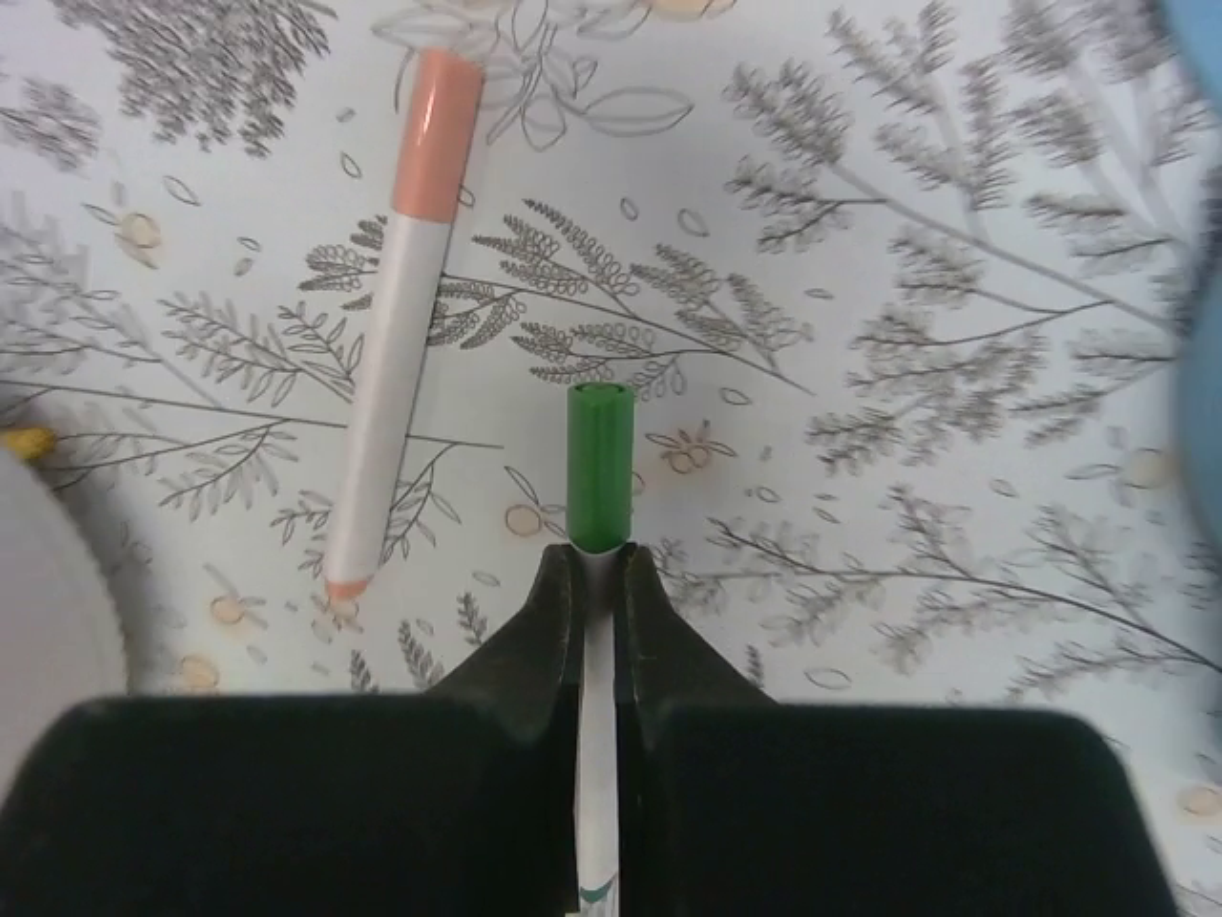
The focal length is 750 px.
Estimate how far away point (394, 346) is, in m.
0.166
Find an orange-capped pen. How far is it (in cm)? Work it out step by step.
Position in the image: (405, 409)
Endpoints: (340, 600), (454, 56)
Span in pixels = √((454 − 340)² + (600 − 56)²) = 556 px
True span ≈ 12.9 cm
Depth = focal length × true span / span in pixels = 750 × 12.9 / 556 = 17.4 cm
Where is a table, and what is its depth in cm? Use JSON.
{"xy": [501, 545], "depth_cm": 18.1}
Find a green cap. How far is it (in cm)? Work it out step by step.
Position in the image: (602, 480)
Endpoints: (568, 467), (633, 468)
Span in pixels = √((633 − 568)² + (468 − 467)²) = 65 px
True span ≈ 1.2 cm
Depth = focal length × true span / span in pixels = 750 × 1.2 / 65 = 13.8 cm
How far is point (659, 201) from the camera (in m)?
0.150
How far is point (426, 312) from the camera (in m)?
0.163
